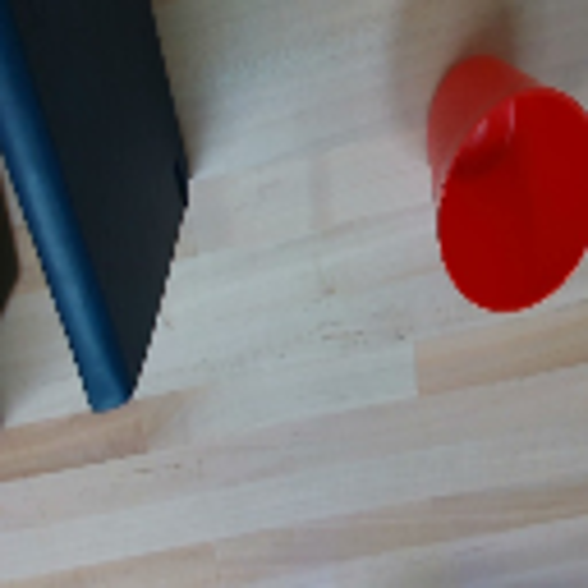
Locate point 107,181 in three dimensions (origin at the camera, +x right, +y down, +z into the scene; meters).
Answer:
(-0.072, -0.032, 0.221)

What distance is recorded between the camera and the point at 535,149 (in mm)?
306

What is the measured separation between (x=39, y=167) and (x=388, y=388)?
0.882 feet

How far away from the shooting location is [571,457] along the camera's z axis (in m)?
0.405

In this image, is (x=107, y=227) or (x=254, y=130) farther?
(x=254, y=130)

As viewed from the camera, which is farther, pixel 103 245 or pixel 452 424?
pixel 452 424

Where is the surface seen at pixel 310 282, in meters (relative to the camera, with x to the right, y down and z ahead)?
(0.010, -0.005, 0.368)

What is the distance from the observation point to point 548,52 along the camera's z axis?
0.320m

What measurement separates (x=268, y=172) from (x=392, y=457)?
0.595ft

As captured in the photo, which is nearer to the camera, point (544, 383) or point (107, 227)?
point (107, 227)

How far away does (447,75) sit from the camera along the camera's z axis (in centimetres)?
31.9

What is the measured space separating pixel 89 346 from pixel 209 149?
160 millimetres

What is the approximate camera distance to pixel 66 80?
0.647ft

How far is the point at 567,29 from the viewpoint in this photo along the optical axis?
315 millimetres

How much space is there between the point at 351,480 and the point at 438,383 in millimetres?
85

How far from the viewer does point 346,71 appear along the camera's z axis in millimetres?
325

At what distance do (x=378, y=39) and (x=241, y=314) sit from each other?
0.155 metres

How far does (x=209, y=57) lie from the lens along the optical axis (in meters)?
0.324

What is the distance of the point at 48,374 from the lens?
0.398 m

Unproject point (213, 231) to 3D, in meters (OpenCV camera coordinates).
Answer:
(-0.051, -0.029, 0.358)

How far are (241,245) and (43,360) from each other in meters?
0.154
